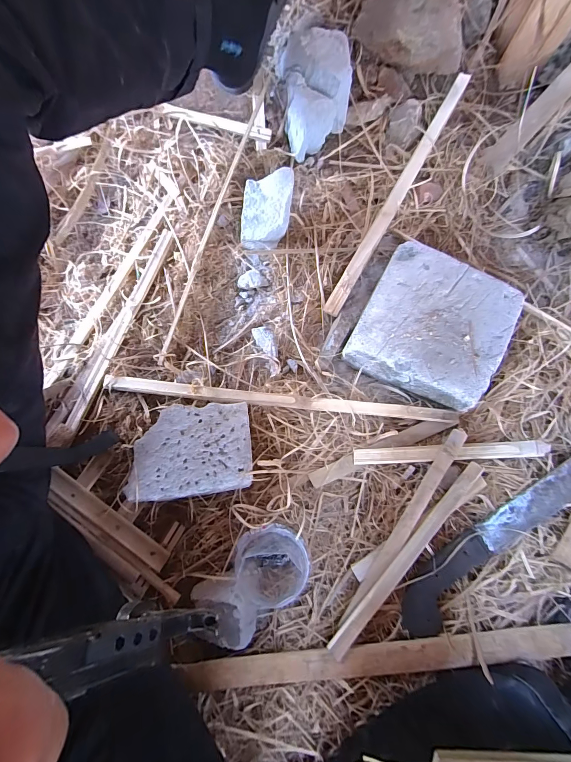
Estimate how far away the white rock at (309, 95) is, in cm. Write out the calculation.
Edge pixels: (300, 29), (317, 153)
Real size ≈ 21.7 cm
Size in the image = √((317 - 300)² + (153 - 29)²) = 125 px
Focal length ≈ 330 px
Distance = focal length · real size / size in the image = 330 · 21.7 / 125 = 57.3 cm
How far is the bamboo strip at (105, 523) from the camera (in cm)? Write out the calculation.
Edge pixels: (51, 480), (164, 566)
Real size ≈ 18.3 cm
Size in the image = √((164 - 51)² + (566 - 480)²) = 142 px
Distance = focal length · real size / size in the image = 330 · 18.3 / 142 = 42.5 cm
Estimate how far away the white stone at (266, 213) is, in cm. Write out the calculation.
Edge pixels: (276, 170), (266, 249)
Real size ≈ 12.8 cm
Size in the image = √((276 - 266)² + (249 - 170)²) = 80 px
Distance = focal length · real size / size in the image = 330 · 12.8 / 80 = 52.8 cm
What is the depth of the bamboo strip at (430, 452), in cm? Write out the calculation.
Edge pixels: (352, 458), (550, 447)
Real size ≈ 27.9 cm
Size in the image = √((550 - 352)² + (458 - 447)²) = 198 px
Distance = focal length · real size / size in the image = 330 · 27.9 / 198 = 46.5 cm
